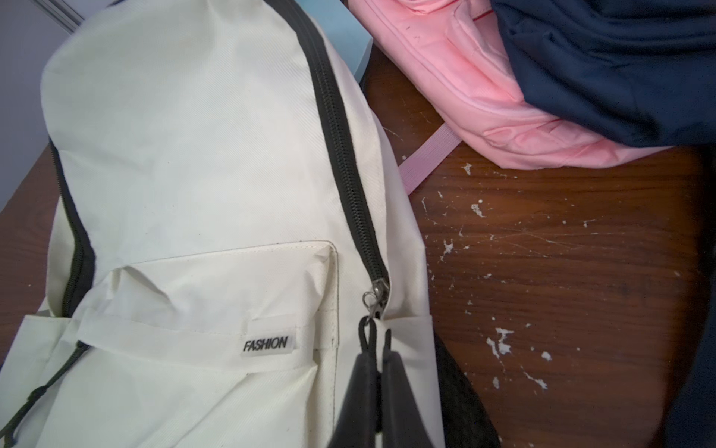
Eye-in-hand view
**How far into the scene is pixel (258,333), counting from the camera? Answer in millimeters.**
Looks like 132 mm.

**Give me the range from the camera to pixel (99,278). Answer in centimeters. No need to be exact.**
Looks like 19 cm.

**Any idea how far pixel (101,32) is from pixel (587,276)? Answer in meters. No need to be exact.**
I'd say 0.40 m.

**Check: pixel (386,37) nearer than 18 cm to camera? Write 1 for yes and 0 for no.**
0

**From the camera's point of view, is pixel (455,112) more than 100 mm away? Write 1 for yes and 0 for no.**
1

